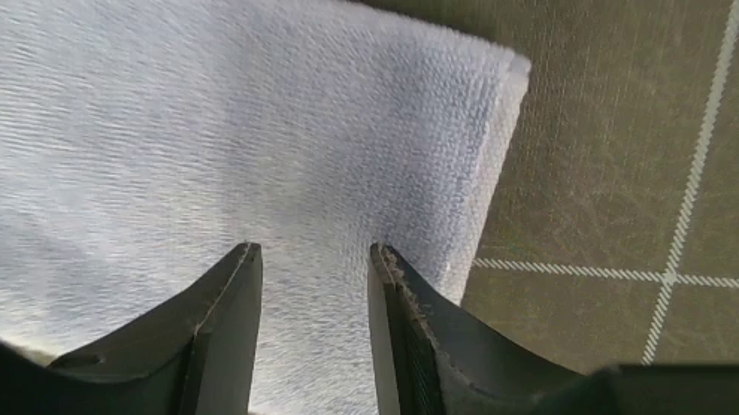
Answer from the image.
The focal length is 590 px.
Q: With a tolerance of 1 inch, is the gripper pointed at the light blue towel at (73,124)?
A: no
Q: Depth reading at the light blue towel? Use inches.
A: around 6.6 inches
